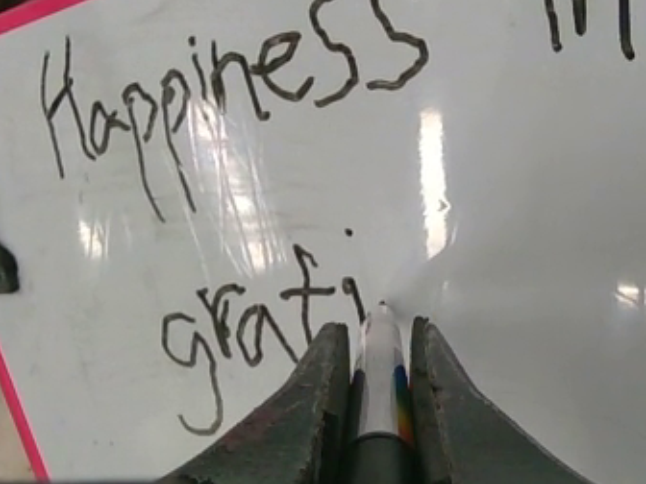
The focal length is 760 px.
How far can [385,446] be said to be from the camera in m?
0.100

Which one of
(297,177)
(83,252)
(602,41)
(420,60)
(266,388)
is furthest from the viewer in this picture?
(83,252)

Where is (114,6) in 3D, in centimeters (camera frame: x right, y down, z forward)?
(-6.4, -7.3, 23.9)

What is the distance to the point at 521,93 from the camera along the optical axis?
0.189 metres

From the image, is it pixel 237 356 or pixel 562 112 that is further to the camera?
pixel 237 356

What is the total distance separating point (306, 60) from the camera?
0.705ft

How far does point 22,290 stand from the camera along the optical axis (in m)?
0.295

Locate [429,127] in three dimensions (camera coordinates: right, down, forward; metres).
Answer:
(0.029, -0.031, 0.203)

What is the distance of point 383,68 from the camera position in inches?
8.06

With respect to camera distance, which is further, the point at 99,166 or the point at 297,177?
the point at 99,166

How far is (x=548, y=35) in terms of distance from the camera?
0.182m

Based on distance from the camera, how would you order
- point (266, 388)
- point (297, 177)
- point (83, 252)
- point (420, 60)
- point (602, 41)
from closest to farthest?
point (602, 41) < point (420, 60) < point (297, 177) < point (266, 388) < point (83, 252)

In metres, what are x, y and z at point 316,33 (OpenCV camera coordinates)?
(-0.002, -0.058, 0.211)

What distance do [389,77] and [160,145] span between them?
8.2 cm

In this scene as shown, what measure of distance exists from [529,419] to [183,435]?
128 millimetres

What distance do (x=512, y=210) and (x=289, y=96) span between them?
7.2 cm

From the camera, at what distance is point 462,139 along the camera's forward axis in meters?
0.200

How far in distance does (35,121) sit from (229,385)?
4.41 inches

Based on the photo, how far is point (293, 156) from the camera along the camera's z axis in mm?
225

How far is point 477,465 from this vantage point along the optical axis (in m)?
0.079

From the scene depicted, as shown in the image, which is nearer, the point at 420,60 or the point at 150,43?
the point at 420,60

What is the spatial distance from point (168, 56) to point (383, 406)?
158mm

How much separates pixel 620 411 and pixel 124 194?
17.1cm
